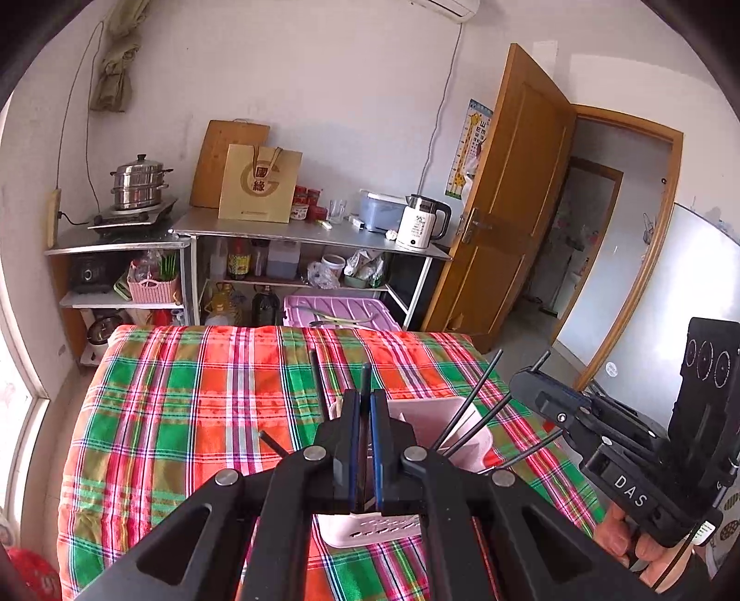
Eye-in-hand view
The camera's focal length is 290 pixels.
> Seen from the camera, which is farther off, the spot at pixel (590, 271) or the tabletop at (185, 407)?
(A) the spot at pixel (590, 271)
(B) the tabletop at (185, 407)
A
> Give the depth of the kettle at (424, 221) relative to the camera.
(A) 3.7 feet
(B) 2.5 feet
A
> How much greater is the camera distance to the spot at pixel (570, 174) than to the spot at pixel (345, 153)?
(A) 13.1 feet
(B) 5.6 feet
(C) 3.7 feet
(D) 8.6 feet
C
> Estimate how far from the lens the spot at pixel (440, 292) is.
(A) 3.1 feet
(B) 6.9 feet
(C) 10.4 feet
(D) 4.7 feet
D
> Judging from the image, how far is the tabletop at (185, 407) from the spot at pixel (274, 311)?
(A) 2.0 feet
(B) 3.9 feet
B
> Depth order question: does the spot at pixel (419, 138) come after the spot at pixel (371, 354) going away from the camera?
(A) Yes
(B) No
A
